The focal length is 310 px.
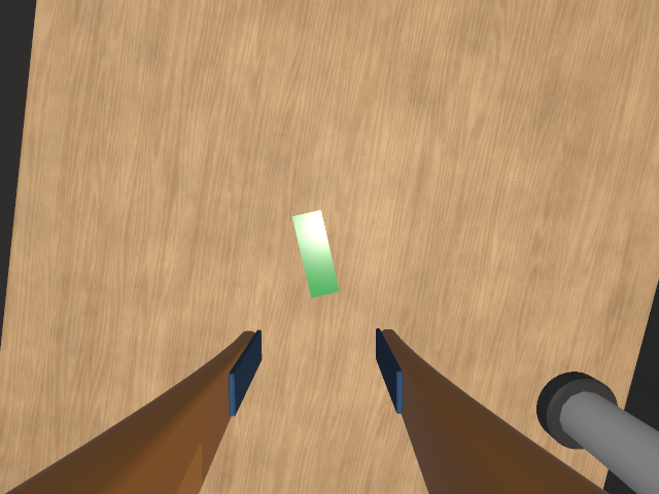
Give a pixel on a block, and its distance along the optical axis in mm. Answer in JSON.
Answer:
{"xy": [315, 253], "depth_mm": 316}

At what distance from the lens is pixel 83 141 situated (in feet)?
1.11

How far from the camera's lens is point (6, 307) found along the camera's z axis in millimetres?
349

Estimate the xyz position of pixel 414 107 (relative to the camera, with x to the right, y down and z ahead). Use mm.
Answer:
(95, -157, 353)

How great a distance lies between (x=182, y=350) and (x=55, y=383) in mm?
149

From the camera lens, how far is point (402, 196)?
0.36 m

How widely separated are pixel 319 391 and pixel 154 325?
0.21 m

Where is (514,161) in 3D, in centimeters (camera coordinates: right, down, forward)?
(21.4, -10.0, 36.4)

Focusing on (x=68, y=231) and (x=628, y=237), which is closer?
(x=68, y=231)

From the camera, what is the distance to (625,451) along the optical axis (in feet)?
0.97

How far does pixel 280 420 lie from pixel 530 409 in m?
0.31

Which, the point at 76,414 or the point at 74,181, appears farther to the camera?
the point at 76,414

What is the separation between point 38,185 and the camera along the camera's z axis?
1.114 ft

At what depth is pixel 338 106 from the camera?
1.143 ft

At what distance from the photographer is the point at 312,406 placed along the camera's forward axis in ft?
1.24

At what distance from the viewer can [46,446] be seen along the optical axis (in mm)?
365

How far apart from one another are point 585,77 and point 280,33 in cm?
34.9
